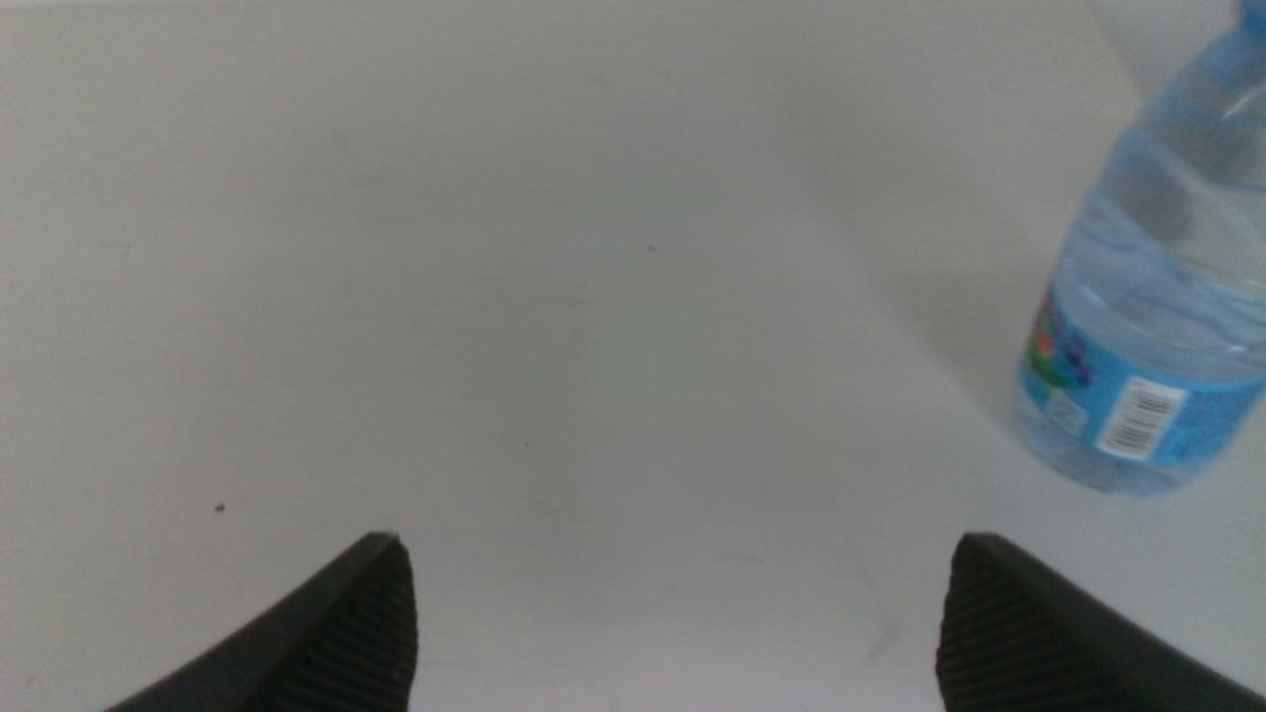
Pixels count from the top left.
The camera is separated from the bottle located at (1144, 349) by 24 cm.
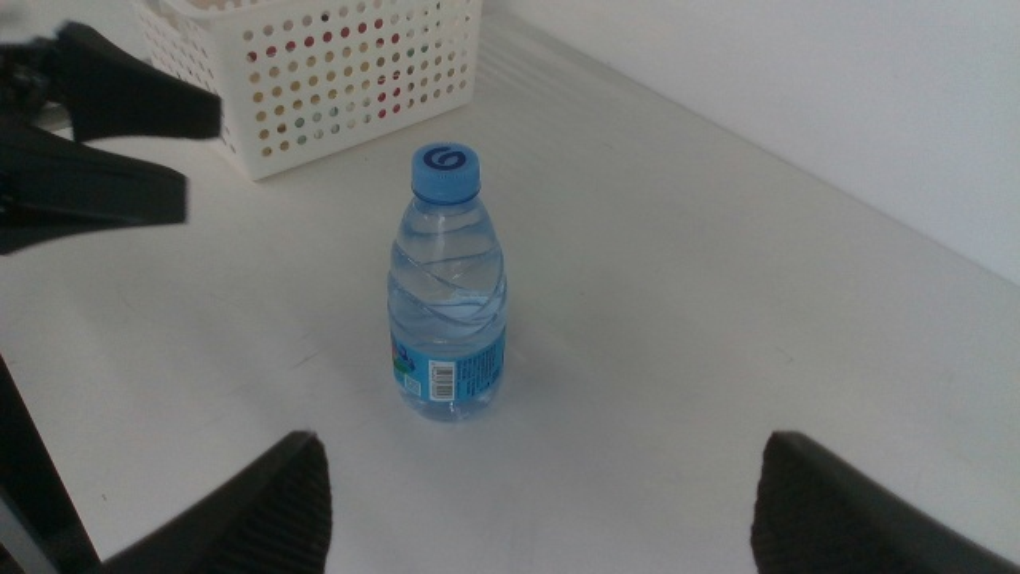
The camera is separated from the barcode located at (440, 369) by 38 cm.
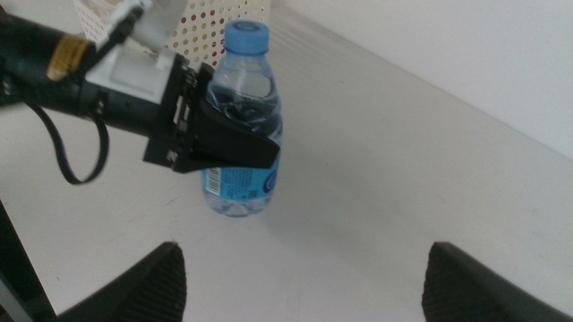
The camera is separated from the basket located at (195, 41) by 58 cm.
